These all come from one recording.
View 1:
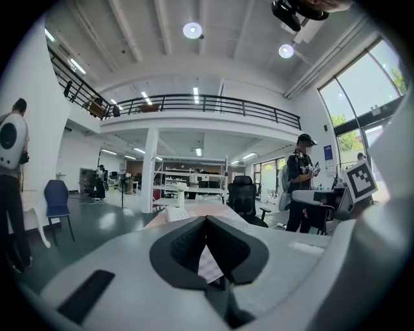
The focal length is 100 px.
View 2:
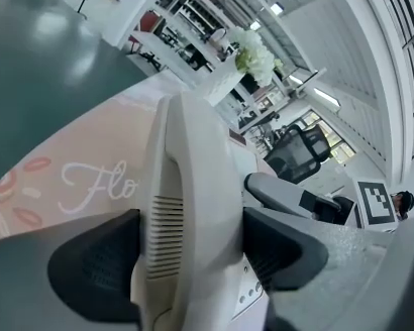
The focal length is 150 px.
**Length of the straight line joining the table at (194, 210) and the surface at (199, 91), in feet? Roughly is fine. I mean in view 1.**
22 ft

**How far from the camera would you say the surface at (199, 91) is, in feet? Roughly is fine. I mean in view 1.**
17 ft

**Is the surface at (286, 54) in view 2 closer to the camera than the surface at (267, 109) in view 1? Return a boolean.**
True

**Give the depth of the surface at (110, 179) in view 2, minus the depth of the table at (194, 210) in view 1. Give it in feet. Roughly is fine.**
-3 ft

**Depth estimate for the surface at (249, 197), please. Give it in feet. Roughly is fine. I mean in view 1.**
5 ft

